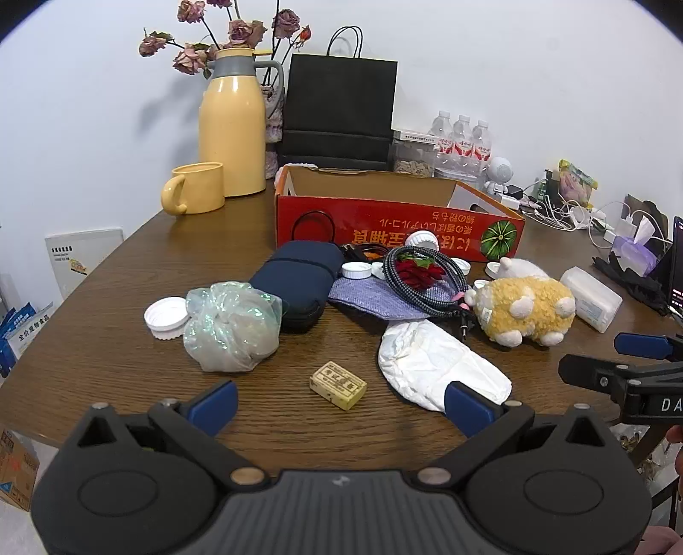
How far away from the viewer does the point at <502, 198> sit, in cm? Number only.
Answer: 73.6
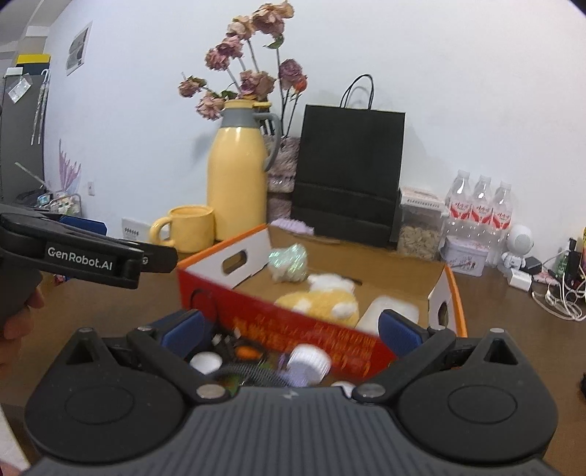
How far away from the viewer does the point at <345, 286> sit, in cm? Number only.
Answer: 34.7
